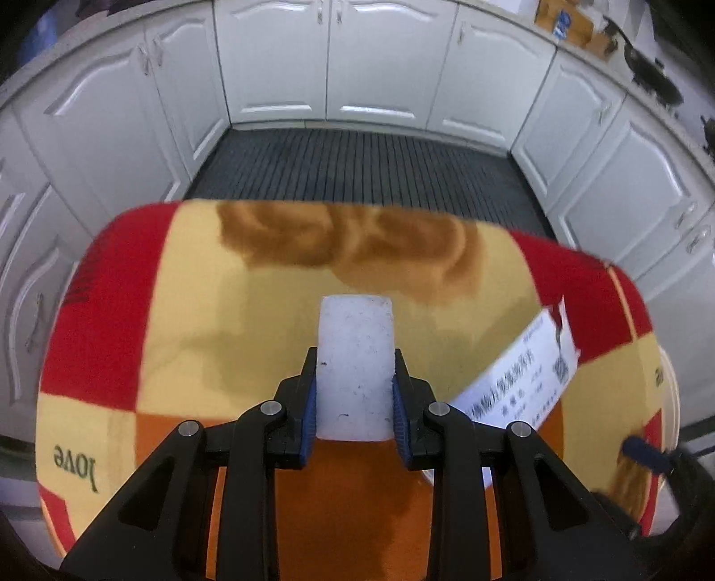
Input: Is a white rectangular foam block visible?
Output: Yes
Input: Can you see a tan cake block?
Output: No
Input: Give the 3D distance separating the spot at pixel (353, 158) and the spot at pixel (412, 153). A rough figure will do. Don't use digits.
Output: Twenty-seven centimetres
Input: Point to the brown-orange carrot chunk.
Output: Not found
Input: What's the distance from my viewpoint to the spot at pixel (518, 322)? A rough figure will do. Don't use digits.
Output: Fifteen centimetres
